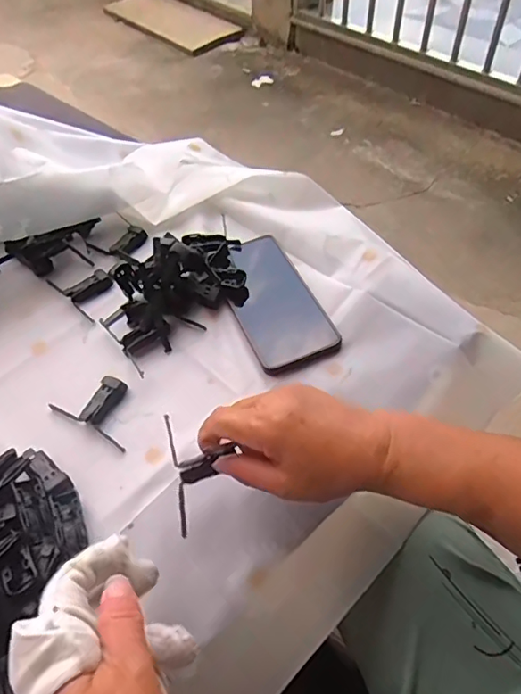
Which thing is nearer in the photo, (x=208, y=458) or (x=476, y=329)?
(x=208, y=458)

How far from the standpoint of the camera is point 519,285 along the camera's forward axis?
3.982ft

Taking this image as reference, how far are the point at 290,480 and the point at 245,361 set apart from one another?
160mm

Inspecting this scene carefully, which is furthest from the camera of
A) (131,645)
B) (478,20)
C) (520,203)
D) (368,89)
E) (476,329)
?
(368,89)

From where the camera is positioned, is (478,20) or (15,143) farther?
(478,20)

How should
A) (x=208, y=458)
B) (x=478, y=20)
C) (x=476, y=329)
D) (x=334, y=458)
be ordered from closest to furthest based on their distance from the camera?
(x=334, y=458), (x=208, y=458), (x=476, y=329), (x=478, y=20)

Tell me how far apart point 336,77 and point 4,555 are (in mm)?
2090

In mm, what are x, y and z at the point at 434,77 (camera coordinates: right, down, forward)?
(570, -887, 1695)

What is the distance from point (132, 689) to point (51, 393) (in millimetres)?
288

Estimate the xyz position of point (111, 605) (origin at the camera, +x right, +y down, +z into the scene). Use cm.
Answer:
(-7.7, 13.4, 26.7)

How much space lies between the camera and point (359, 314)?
0.482 meters

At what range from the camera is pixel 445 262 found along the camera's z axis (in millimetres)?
1284

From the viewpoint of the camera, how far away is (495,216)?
1.363 meters

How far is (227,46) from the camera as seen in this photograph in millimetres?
2109

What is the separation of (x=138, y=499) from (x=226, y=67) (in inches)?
77.91

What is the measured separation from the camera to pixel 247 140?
5.696 ft

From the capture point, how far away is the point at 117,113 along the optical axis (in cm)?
187.0

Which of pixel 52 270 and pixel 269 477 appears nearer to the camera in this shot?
pixel 269 477

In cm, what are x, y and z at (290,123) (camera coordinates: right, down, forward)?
(9.9, -73.8, 170.4)

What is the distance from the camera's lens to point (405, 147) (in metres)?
1.598

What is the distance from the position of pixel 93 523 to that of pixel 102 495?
0.072 ft

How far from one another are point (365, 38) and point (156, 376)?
1.833 m

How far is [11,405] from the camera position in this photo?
18.05 inches
